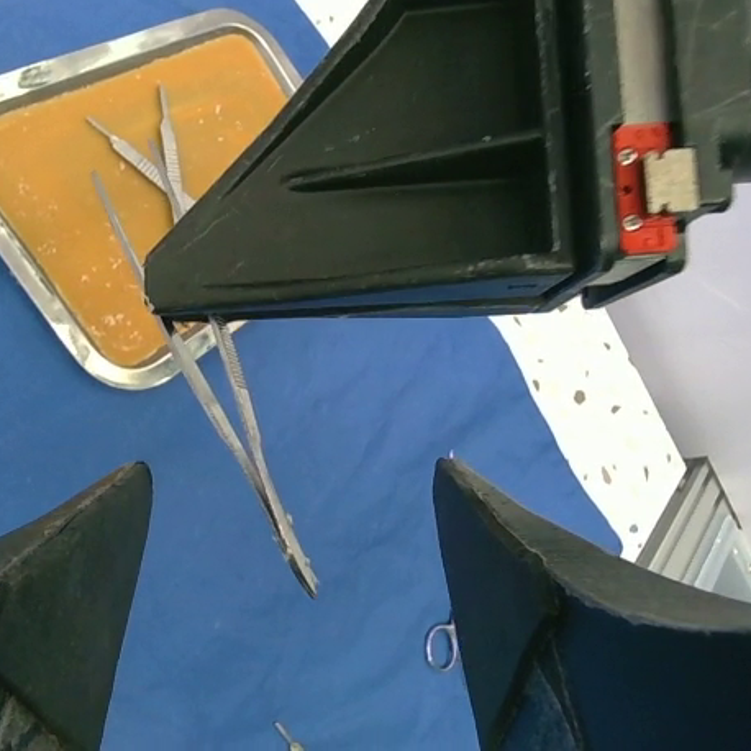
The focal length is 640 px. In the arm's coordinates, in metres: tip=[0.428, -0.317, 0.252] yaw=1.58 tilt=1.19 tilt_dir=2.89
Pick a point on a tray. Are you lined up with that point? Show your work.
Tray: pixel (40, 82)
Spot straight below the gripper: (71, 506)
Gap right in the picture ≈ -0.045 m
Gap up in the picture ≈ 0.232 m
Picture right, in the arm's axes = (cos(yaw), sin(yaw)) = (cos(1.58), sin(1.58)) = (-0.009, 1.000)
Picture up, in the arm's axes = (-sin(yaw), cos(yaw)) = (-1.000, -0.009)
Move = gap right · picture right + gap up · picture up = -0.045 · (-0.009, 1.000) + 0.232 · (-1.000, -0.009) = (-0.232, -0.047) m
Goal = tip + move = (0.428, -0.317) + (-0.232, -0.047) = (0.196, -0.364) m
Length of the move = √((-0.232)² + (-0.047)²) = 0.237 m
Lined up (within 0.02 m)? 0.237 ≥ 0.02, so no
